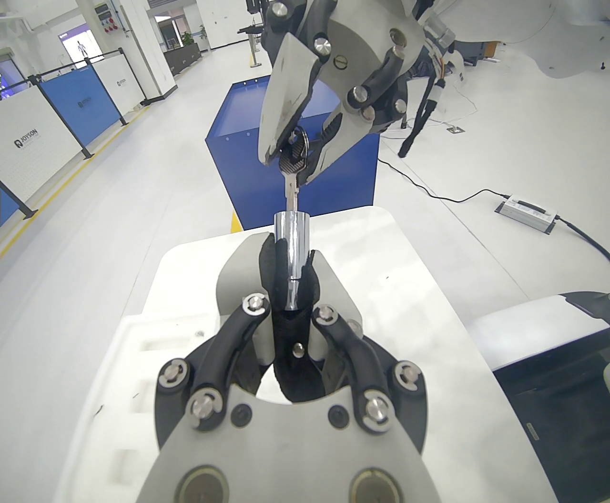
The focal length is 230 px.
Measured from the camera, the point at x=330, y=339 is 3.2 in away.
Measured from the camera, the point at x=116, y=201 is 85.6 in away.
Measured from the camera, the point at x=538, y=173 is 58.9 in away.
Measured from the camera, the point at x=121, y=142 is 138.0 in away.
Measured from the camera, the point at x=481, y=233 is 48.2 in away.
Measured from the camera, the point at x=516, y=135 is 73.2 in away.
